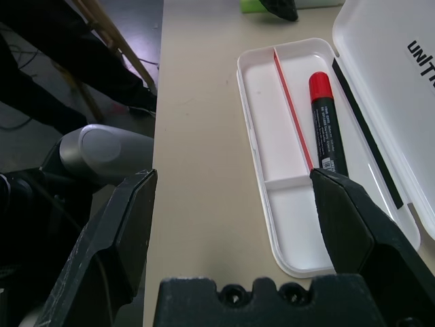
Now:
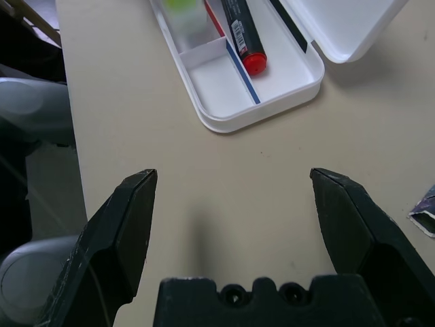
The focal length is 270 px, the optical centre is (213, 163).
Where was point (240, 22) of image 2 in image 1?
[332, 161]
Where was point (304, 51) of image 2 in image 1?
[397, 207]
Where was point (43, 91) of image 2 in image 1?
[122, 139]
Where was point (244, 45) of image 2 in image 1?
hidden
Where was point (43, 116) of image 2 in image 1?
[117, 164]
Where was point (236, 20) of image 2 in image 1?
[329, 158]
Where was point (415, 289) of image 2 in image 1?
on the gripper
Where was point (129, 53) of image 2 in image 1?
[214, 159]
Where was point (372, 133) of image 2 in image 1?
out of view
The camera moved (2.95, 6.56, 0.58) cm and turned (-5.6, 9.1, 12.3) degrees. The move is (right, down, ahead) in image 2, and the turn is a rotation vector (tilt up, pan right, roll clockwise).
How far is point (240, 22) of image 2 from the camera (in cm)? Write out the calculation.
In image 1: (332, 161)
Lens distortion: small
Corrected for the turn = (332, 161) rotated by (5.6, -9.1, -12.3) degrees = (279, 116)
Parallax in y = 116 - 22 = 94 px
Pixels from centre = 116 - 163 = -47 px
Depth = (focal length × move down - pixels from centre × move ahead) / parallax = (270 × 6.56 - (-47) × 0.58) / 94 = (1771.2 - (-27.26)) / 94 = 1798.46 / 94 = 19.1 cm
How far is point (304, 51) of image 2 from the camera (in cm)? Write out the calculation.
In image 1: (397, 207)
Lens distortion: small
Corrected for the turn = (397, 207) rotated by (5.6, -9.1, -12.3) degrees = (341, 146)
Parallax in y = 146 - 51 = 95 px
Pixels from centre = 146 - 163 = -17 px
Depth = (focal length × move down - pixels from centre × move ahead) / parallax = (270 × 6.56 - (-17) × 0.58) / 95 = (1771.2 - (-9.86)) / 95 = 1781.06 / 95 = 18.7 cm
